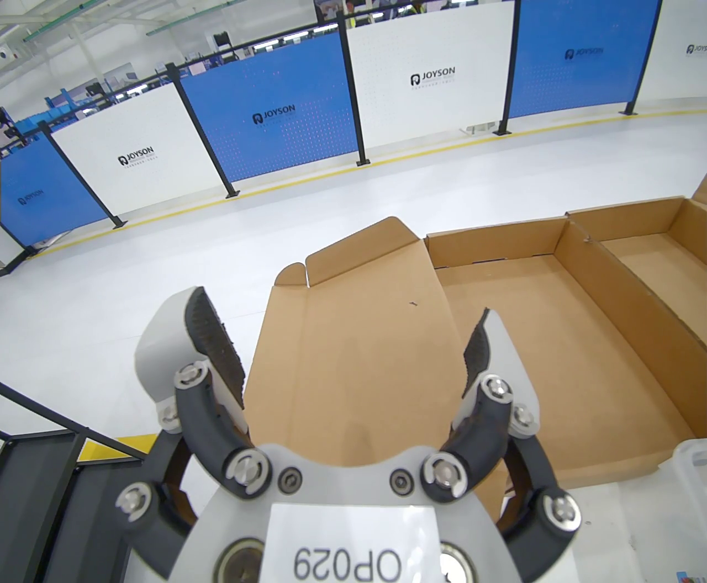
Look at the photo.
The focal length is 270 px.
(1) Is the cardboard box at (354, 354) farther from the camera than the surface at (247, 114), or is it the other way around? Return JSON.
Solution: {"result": "surface at (247, 114)"}
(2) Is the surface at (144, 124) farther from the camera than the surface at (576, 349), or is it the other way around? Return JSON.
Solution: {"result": "surface at (144, 124)"}
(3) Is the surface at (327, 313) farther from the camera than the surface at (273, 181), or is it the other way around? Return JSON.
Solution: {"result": "surface at (273, 181)"}
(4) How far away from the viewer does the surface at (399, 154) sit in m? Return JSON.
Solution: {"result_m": 2.59}
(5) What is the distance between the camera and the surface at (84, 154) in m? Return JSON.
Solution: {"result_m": 2.43}
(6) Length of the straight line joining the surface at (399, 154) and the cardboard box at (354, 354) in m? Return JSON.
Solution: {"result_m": 2.77}
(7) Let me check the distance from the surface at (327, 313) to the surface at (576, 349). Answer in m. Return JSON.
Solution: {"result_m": 0.31}
